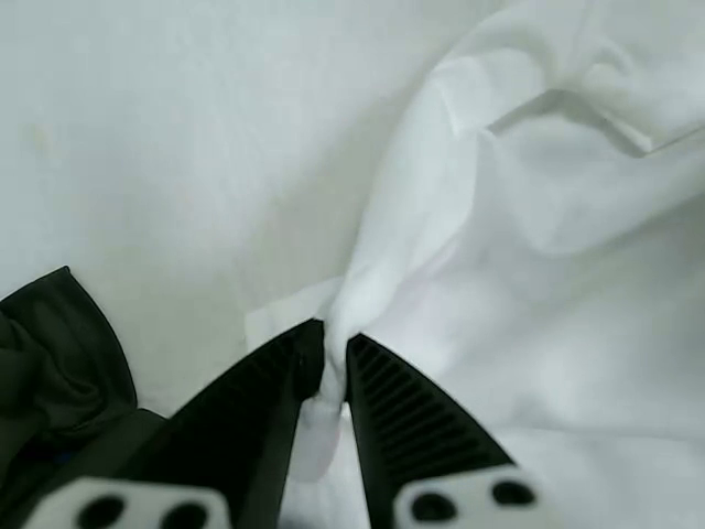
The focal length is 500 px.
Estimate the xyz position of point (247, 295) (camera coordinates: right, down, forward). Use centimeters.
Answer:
(-4.3, 1.7, 22.8)

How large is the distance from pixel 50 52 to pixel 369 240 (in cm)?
20.6

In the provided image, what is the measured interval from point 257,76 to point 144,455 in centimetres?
18.1

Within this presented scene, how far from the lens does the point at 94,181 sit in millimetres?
245

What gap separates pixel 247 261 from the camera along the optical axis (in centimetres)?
22.7

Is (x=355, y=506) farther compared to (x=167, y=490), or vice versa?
(x=355, y=506)

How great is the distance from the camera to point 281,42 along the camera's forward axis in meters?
0.219

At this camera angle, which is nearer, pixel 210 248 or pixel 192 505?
pixel 192 505

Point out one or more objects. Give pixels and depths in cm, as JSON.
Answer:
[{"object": "dark garment", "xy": [55, 365], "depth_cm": 24.3}]

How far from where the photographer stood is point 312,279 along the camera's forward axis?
21.9cm

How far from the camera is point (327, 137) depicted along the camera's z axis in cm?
21.5

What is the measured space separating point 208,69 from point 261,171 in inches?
2.08

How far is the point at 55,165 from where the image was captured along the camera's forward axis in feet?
0.822

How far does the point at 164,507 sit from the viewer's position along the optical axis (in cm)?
6.6

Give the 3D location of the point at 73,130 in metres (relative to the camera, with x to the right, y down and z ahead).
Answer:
(-0.132, -0.063, 0.247)

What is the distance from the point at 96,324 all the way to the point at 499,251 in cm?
19.4

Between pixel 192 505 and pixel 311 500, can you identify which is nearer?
pixel 192 505

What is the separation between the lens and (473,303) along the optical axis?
0.174 metres
